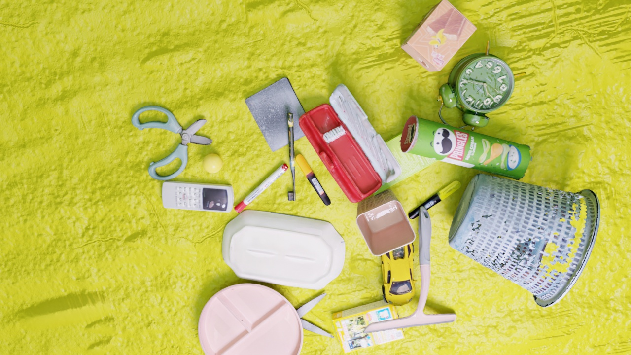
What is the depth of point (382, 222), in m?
0.839
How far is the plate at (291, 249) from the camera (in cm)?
95.4
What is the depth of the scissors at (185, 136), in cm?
92.8
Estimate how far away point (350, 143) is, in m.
0.789
